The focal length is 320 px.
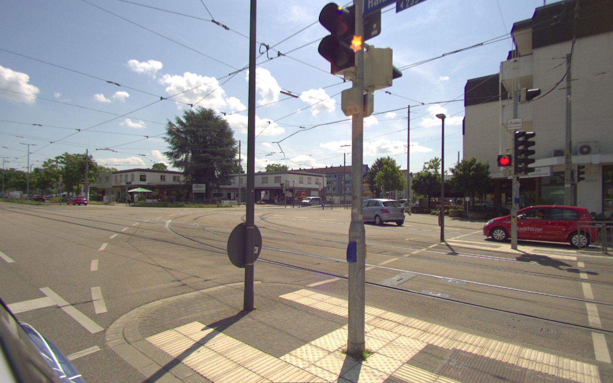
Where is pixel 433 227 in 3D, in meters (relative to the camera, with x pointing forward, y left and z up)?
(18.20, -7.53, -2.06)

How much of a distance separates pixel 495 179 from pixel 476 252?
74.1 feet

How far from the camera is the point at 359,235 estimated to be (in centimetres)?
1322

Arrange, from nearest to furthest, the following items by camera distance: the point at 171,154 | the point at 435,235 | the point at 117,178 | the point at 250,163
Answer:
the point at 250,163 < the point at 435,235 < the point at 171,154 < the point at 117,178

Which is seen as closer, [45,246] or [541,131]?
[45,246]

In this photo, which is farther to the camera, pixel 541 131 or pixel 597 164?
pixel 541 131

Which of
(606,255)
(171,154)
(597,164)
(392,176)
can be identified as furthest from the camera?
(171,154)

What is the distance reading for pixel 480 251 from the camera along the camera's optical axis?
31.0ft

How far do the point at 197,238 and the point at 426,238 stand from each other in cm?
867

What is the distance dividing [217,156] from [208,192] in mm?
16171

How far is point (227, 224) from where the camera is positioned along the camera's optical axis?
18.2m

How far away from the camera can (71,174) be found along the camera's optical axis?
2732 inches

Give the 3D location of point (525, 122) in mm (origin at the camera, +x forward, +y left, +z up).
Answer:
(20386, -14308, 4214)

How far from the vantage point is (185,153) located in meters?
57.7

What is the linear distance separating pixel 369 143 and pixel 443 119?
10.6 metres

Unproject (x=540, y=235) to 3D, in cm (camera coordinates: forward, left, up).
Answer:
(1168, -875, -161)

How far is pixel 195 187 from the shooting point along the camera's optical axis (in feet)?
200

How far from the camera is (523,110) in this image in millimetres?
19656

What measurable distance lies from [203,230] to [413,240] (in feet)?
29.0

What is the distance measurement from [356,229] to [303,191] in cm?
5564

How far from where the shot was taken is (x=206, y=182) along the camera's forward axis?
6292cm

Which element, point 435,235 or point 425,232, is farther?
point 425,232

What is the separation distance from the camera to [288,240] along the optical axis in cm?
1134
